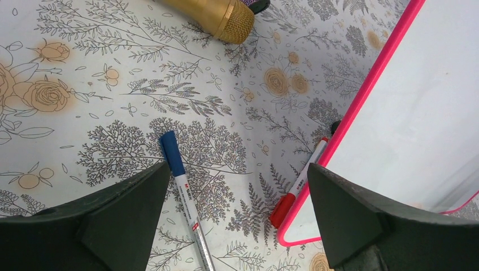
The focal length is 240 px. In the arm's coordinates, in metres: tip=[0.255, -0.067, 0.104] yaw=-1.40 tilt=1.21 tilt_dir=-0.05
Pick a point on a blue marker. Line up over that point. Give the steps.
Blue marker: at (168, 144)
Spot straight below the gripper: (188, 182)
Gap right in the image ≈ -0.024 m
Gap up in the image ≈ 0.032 m
Image right, in the arm's axes = (cos(yaw), sin(yaw)) = (cos(-1.40), sin(-1.40)) = (0.170, -0.985)
Image up, in the arm's axes = (-sin(yaw), cos(yaw)) = (0.985, 0.170)
Move = gap right · image right + gap up · image up = -0.024 · (0.170, -0.985) + 0.032 · (0.985, 0.170) = (0.027, 0.029) m
Goal = tip + move = (0.255, -0.067) + (0.027, 0.029) = (0.282, -0.038) m
Length of the move = √(0.027² + 0.029²) = 0.040 m
Lined up before the move (within 0.02 m)? 0.040 ≥ 0.02, so no
